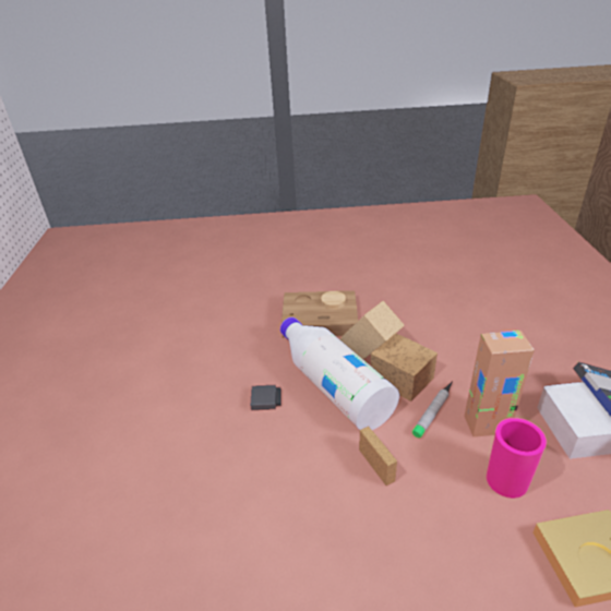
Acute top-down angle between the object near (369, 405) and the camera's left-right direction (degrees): 56°
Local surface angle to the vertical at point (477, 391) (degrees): 0°
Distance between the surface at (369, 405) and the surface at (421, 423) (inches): 2.8 inches
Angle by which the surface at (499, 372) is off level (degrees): 90°
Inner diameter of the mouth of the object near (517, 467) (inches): 1.5 inches
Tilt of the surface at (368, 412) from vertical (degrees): 0°
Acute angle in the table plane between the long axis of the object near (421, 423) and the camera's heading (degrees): 38°
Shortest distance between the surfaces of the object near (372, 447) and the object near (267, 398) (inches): 4.6 inches
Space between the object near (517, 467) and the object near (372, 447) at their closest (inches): 3.8 inches
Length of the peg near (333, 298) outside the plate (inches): 0.4 inches
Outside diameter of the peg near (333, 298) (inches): 1.5 inches
